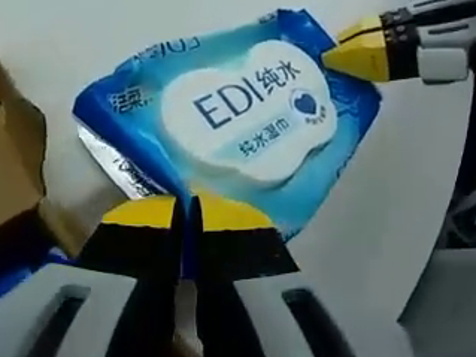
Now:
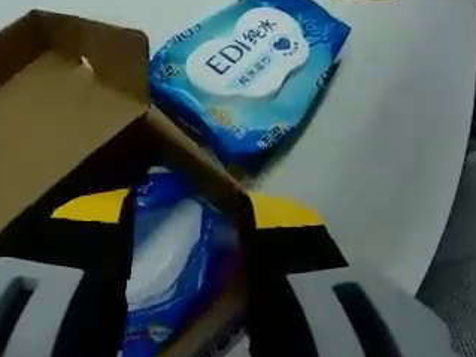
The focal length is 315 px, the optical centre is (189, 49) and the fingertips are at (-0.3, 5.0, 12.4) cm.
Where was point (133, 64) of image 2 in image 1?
[33, 144]
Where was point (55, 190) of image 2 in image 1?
out of view
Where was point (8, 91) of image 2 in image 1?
out of view
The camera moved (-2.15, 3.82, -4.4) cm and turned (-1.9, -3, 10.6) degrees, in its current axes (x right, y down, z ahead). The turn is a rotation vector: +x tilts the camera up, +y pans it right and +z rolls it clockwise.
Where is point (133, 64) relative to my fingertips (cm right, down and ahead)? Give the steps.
Match in image 1: (33, 144)
Lens distortion: too large to triangulate
Depth ≈ 16.5 cm
Right of the camera = (x - centre x) * depth / focal length = (133 - 189) * 16.5 / 315 = -2.9 cm
Down from the camera = (y - centre y) * depth / focal length = (64 - 49) * 16.5 / 315 = 0.8 cm
Offset = (right, down, depth) - fingertips = (-2.9, 0.8, 16.5) - (-0.3, 5.0, 12.4) = (-2.6, -4.2, 4.1) cm
Is that point where the fingertips would close? no
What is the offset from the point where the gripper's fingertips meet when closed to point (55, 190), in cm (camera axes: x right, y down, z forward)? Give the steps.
Match in image 1: out of view, so can't triangulate
Depth ≈ 13.0 cm
Right of the camera ≈ -6.4 cm
Down from the camera ≈ 6.7 cm
Offset = (right, down, depth) - fingertips = (-6.4, 6.7, 13.0) - (-0.3, 5.0, 12.4) = (-6.1, 1.7, 0.6) cm
Is that point where the fingertips would close? no
